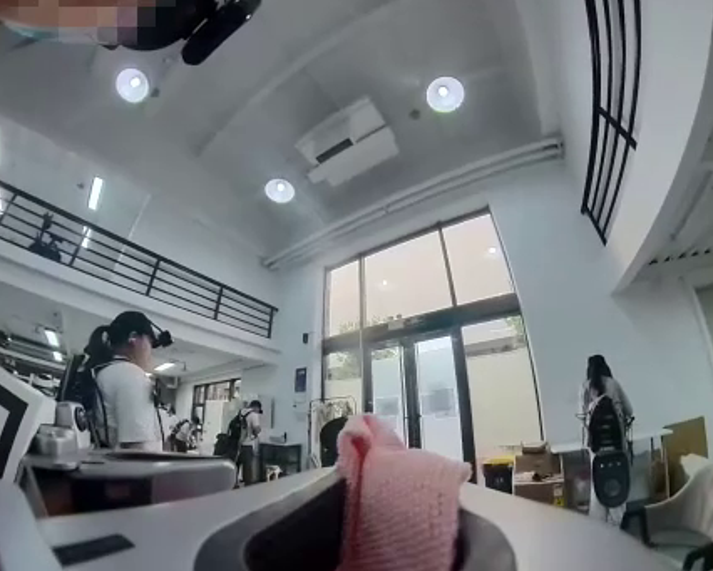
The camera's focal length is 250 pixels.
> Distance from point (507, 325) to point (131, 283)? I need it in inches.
About 230.6 inches
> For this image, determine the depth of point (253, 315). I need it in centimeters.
About 517.2 centimeters
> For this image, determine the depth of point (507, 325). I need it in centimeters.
About 327.2 centimeters
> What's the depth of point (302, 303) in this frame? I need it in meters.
About 5.358 meters
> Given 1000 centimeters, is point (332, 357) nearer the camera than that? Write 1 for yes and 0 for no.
1
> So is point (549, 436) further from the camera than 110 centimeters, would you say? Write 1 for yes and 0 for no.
1
